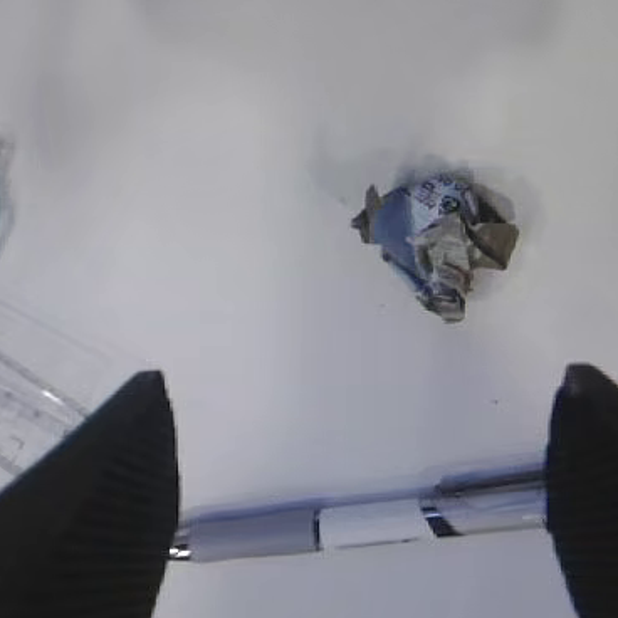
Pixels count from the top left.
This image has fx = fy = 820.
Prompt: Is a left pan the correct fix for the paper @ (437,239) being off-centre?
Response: no

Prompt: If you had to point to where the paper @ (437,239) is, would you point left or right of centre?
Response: right

